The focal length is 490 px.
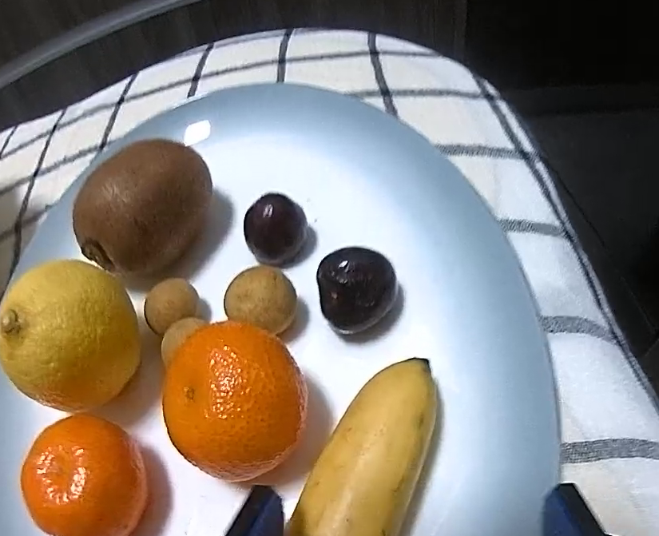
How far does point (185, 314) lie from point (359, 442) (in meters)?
0.09

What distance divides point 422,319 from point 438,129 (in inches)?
4.95

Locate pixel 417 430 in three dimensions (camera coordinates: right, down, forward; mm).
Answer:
(25, 46, 134)

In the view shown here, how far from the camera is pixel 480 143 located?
24.6 centimetres

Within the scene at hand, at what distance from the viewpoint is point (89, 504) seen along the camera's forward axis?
0.13m

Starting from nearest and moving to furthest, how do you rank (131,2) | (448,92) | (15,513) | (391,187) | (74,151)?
(15,513) < (391,187) < (448,92) < (74,151) < (131,2)

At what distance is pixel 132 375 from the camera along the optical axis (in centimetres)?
17.4

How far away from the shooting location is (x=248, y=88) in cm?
26.5

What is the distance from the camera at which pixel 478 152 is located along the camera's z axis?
0.24m

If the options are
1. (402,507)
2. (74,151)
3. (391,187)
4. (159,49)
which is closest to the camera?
(402,507)

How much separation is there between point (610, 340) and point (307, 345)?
0.12 meters

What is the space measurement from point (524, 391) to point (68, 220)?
0.762 ft

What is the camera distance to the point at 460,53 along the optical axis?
0.83m

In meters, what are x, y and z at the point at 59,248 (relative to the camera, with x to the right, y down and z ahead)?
(-0.140, -0.016, 0.229)

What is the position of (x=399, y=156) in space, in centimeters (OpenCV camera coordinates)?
(3.0, -5.1, 21.6)

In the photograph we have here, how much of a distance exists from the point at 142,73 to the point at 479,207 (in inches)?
12.26

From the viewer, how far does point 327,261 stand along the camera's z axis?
175mm

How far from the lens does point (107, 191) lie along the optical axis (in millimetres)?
188

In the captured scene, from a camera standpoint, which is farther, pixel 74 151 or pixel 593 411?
pixel 74 151

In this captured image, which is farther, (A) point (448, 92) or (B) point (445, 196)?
(A) point (448, 92)

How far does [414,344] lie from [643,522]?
0.10 metres

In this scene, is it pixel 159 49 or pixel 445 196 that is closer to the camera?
pixel 445 196

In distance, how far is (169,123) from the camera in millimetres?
266
